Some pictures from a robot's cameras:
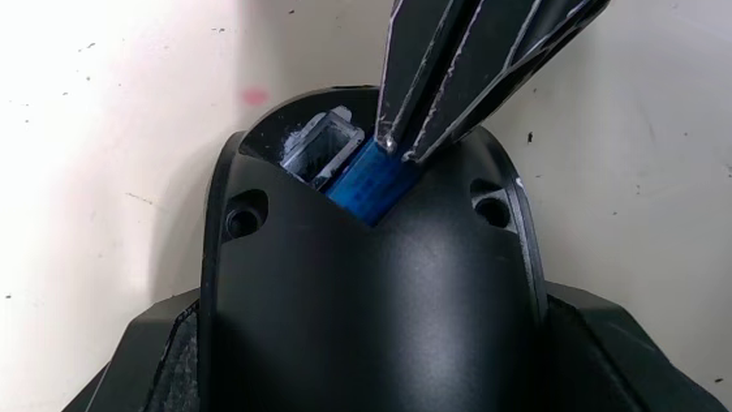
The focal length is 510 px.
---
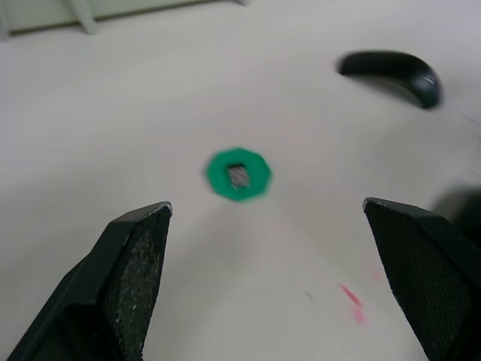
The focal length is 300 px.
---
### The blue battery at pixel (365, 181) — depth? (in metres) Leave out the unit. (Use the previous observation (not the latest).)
0.08

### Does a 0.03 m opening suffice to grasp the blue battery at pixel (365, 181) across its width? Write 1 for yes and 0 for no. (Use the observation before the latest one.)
1

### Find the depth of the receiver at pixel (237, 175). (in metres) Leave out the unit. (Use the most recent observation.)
0.22

